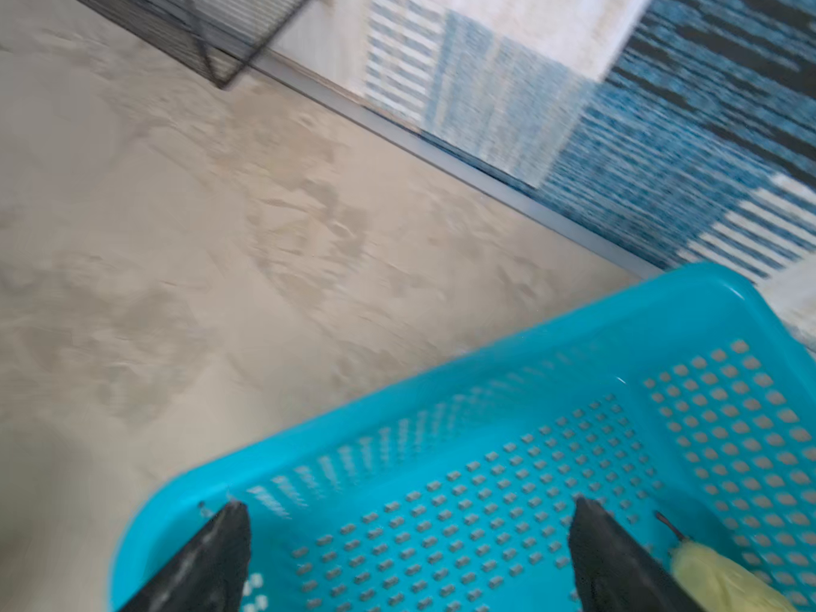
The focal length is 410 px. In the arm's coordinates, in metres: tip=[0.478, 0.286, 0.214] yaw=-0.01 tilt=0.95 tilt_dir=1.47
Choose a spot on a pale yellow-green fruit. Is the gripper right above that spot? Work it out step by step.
Pale yellow-green fruit: at (744, 605)
Going straight down, the gripper lands at: (370, 526)
Error right in the image ≈ 0.198 m
Error up in the image ≈ -0.036 m
Image right, in the arm's axes = (cos(yaw), sin(yaw)) = (cos(-0.01), sin(-0.01)) = (1.000, -0.010)
Image up, in the arm's axes = (-sin(yaw), cos(yaw)) = (0.010, 1.000)
Move = error right × image right + error up × image up = 0.198 × (1.000, -0.010) + (-0.036) × (0.010, 1.000) = (0.198, -0.038) m
New position = tip + move = (0.478, 0.286) + (0.198, -0.038) = (0.676, 0.248) m
Distance to move = √(0.198² + (-0.038)²) = 0.202 m
Lined up (within 0.02 m)? 0.202 ≥ 0.02, so no
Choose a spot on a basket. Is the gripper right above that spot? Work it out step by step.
Basket: at (659, 401)
Going straight down, the gripper lands at: (370, 526)
Error right in the image ≈ 0.208 m
Error up in the image ≈ 0.075 m
Image right, in the arm's axes = (cos(yaw), sin(yaw)) = (cos(-0.01), sin(-0.01)) = (1.000, -0.010)
Image up, in the arm's axes = (-sin(yaw), cos(yaw)) = (0.010, 1.000)
Move = error right × image right + error up × image up = 0.208 × (1.000, -0.010) + 0.075 × (0.010, 1.000) = (0.209, 0.073) m
New position = tip + move = (0.478, 0.286) + (0.209, 0.073) = (0.687, 0.359) m
Distance to move = √(0.209² + 0.073²) = 0.221 m
Lined up (within 0.02 m)? 0.221 ≥ 0.02, so no
